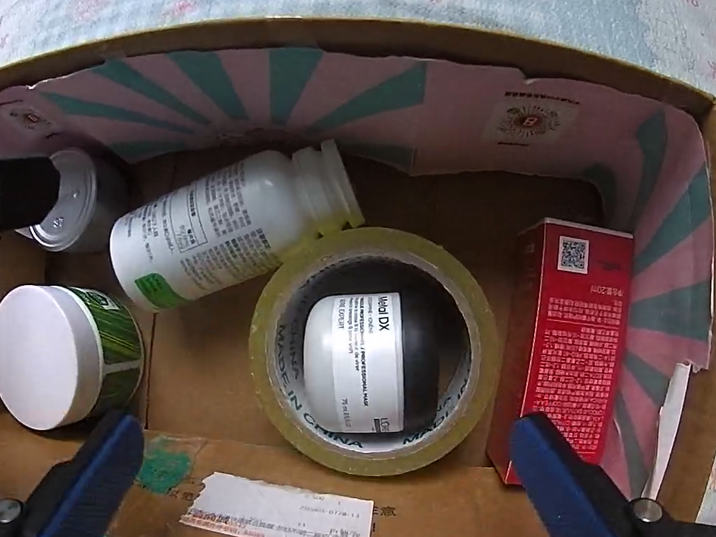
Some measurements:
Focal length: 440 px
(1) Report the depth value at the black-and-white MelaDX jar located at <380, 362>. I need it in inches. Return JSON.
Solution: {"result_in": 5.7}
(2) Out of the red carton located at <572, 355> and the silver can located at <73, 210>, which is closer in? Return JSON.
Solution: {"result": "red carton"}
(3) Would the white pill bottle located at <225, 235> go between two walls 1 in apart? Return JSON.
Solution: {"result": false}
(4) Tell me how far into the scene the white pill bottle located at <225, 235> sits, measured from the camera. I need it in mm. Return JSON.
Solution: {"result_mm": 162}
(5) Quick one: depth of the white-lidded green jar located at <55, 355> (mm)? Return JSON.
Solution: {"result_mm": 163}
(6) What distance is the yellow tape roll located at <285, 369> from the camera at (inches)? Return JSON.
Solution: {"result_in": 6.7}
